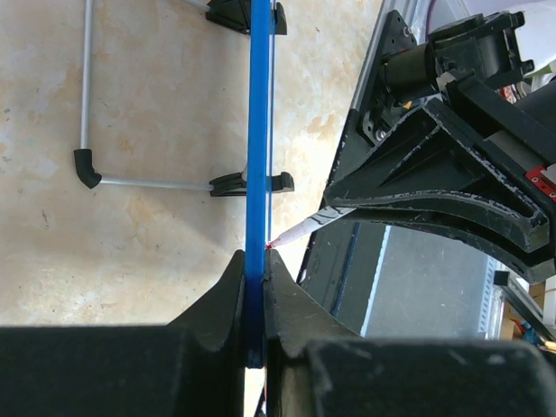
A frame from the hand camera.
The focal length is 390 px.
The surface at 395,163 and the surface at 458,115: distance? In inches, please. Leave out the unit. 1.6
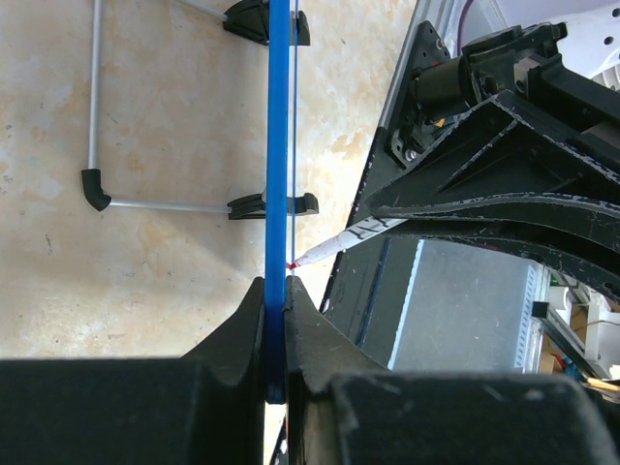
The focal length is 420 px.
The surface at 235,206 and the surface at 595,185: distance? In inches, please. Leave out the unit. 8.8
